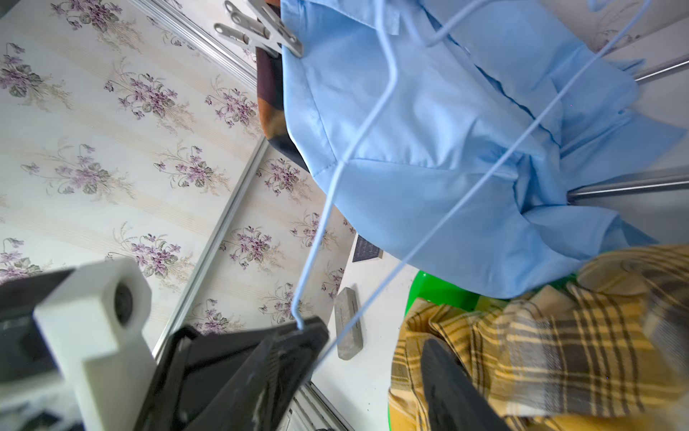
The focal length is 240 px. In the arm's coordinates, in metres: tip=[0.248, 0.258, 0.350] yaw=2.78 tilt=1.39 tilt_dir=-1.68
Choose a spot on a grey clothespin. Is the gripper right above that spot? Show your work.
Grey clothespin: at (266, 35)
Spot straight below the gripper: (575, 418)
Offset right in the picture ≈ 0.011 m, after correcting for the viewing angle (in raw pixels, the point is left of the landing spot)
Offset up in the picture ≈ 0.198 m
Picture right, in the arm's axes = (cos(yaw), sin(yaw)) = (cos(2.78), sin(2.78)) = (-0.935, 0.354)
Picture up, in the arm's axes = (-sin(yaw), cos(yaw)) = (-0.354, -0.935)
Move = offset right × picture right + offset up × picture up = 0.011 × (-0.935, 0.354) + 0.198 × (-0.354, -0.935) = (-0.080, -0.181) m
Target = tip + move = (0.248, 0.258) + (-0.080, -0.181) = (0.168, 0.077) m
Distance to move = √((-0.080)² + (-0.181)²) = 0.198 m
Lined up (within 0.02 m)? 0.198 ≥ 0.02, so no
